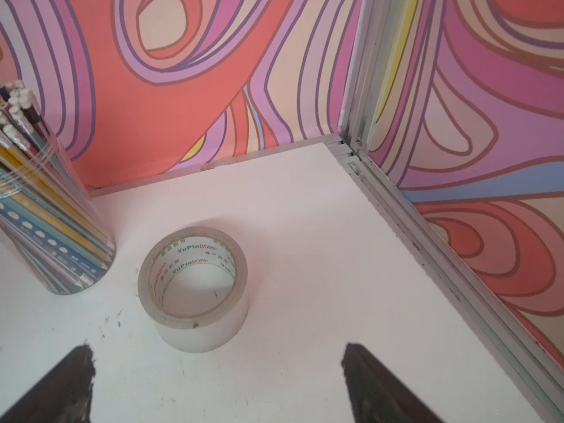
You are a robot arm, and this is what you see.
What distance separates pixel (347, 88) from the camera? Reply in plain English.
I'd estimate 44.3cm.

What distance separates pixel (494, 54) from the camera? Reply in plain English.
I'd estimate 28.8cm.

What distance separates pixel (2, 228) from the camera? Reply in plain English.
I'd estimate 20.3cm.

